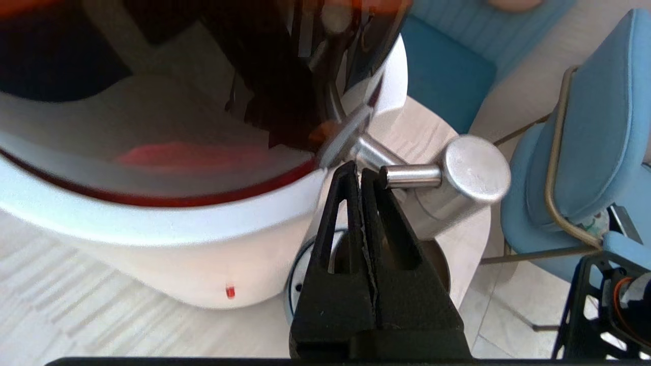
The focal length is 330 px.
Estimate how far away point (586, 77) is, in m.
0.739
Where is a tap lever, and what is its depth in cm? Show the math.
Position in the image: (409, 176)
Opposite edges: (379, 178), (442, 174)
Size in the image = sqrt((442 - 379)^2 + (178 - 174)^2) = 63 px
True size: about 2.1 cm
Depth = focal length * true size / size in the image = 330 * 2.1 / 63 = 11.0 cm
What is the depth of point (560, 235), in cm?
73.5
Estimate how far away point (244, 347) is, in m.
0.318
